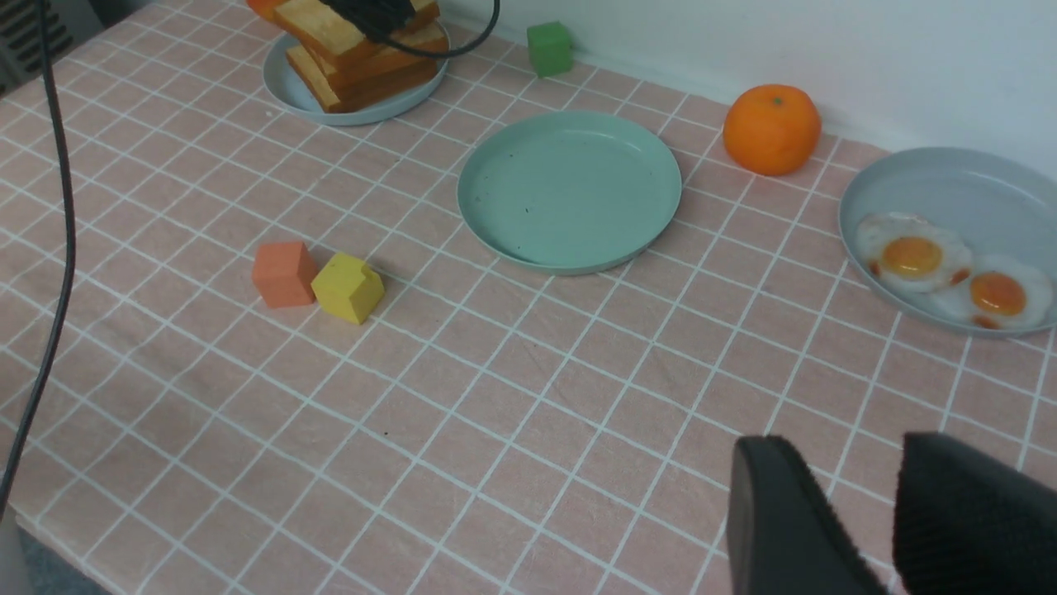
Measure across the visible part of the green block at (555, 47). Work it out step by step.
Real size ≈ 4.0 cm
Edges: (529, 53), (571, 45)
Apparent size = sqrt((571 - 529)^2 + (53 - 45)^2) = 43 px
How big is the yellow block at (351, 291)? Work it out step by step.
Real size ≈ 4.7 cm
Edges: (322, 269), (373, 308)
Apparent size = sqrt((373 - 322)^2 + (308 - 269)^2) = 64 px
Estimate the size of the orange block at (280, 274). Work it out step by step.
Real size ≈ 4.7 cm
Edges: (252, 277), (317, 272)
Apparent size = sqrt((317 - 252)^2 + (277 - 272)^2) = 65 px
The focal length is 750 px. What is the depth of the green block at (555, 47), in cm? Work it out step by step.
Distance from the camera = focal length * real size / apparent size = 750 * 4.0 / 43 = 69.8 cm
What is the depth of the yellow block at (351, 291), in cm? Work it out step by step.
Distance from the camera = focal length * real size / apparent size = 750 * 4.7 / 64 = 55.1 cm
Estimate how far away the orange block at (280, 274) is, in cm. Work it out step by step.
Distance from the camera = focal length * real size / apparent size = 750 * 4.7 / 65 = 54.2 cm
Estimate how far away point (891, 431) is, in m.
0.486
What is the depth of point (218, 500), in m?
0.494
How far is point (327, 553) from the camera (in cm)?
46.6
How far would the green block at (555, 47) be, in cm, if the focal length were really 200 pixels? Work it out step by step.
Distance from the camera = focal length * real size / apparent size = 200 * 4.0 / 43 = 18.6 cm
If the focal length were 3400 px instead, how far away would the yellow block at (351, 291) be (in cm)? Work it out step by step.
Distance from the camera = focal length * real size / apparent size = 3400 * 4.7 / 64 = 249.7 cm
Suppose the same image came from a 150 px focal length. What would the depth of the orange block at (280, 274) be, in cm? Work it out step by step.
Distance from the camera = focal length * real size / apparent size = 150 * 4.7 / 65 = 10.8 cm
